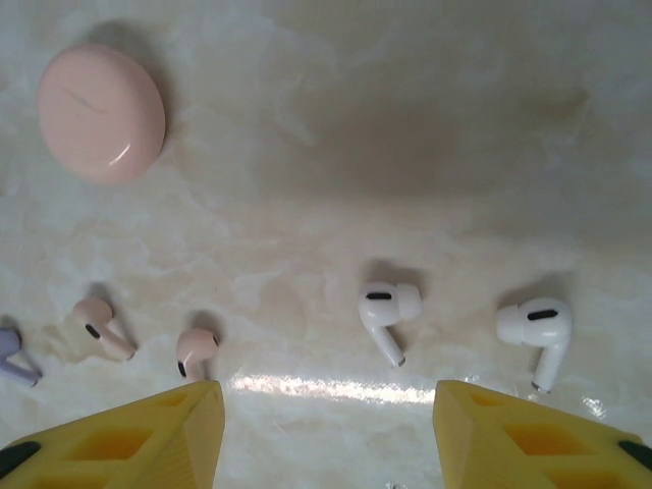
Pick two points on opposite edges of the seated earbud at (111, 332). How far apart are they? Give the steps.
Actual size ≈ 3.2 cm
Opposite edges: (80, 301), (133, 354)
Size in pixels = sqrt((133 - 80)^2 + (354 - 301)^2) = 75 px
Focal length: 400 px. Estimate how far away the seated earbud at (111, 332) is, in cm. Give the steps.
Distance = focal length * actual size / size in pixels = 400 * 3.2 / 75 = 17.1 cm
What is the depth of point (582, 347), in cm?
13.3
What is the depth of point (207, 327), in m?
0.169
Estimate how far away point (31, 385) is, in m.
0.197
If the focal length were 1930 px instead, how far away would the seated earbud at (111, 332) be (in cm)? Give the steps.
Distance = focal length * actual size / size in pixels = 1930 * 3.2 / 75 = 82.3 cm
